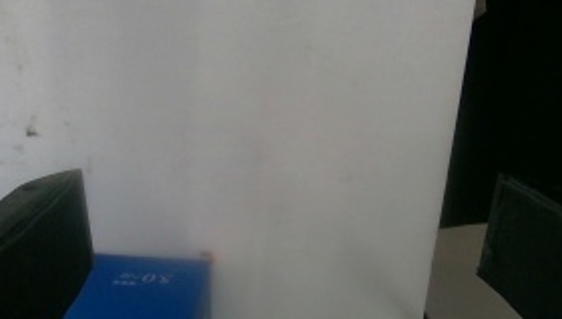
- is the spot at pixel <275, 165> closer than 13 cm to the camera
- nope
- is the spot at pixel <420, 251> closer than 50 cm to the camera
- yep
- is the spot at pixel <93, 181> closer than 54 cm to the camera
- yep
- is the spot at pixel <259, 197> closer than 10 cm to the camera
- nope
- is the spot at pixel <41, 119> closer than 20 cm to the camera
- nope
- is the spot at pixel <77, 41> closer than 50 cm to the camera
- yep
